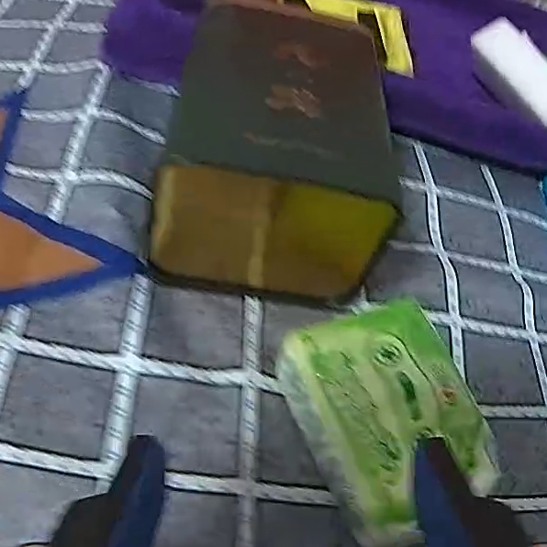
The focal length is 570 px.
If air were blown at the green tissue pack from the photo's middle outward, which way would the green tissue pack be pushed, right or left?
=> right
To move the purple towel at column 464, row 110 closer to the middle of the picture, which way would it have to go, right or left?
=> left
